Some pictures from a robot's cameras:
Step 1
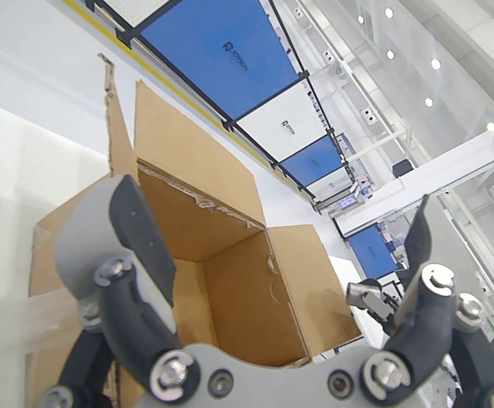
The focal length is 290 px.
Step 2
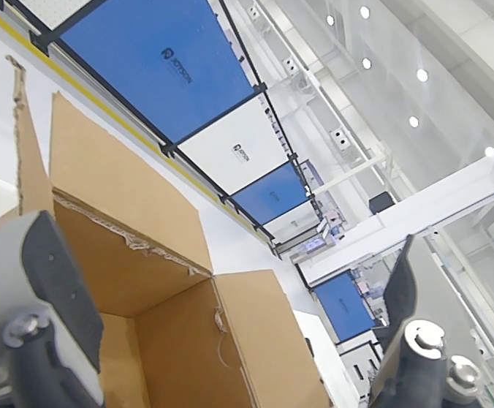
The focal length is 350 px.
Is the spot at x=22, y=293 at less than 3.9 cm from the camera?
No

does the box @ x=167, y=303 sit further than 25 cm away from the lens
Yes

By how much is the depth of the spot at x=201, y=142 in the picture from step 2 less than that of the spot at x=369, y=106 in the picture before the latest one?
333 cm

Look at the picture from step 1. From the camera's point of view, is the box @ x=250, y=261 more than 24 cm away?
Yes

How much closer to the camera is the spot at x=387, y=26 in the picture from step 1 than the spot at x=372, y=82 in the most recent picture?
139 cm

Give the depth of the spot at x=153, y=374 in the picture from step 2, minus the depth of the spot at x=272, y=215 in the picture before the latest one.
-294 cm

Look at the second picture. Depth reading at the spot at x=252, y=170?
416 cm

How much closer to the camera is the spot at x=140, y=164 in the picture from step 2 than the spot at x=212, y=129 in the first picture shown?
257 cm

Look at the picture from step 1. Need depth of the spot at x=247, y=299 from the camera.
51 cm

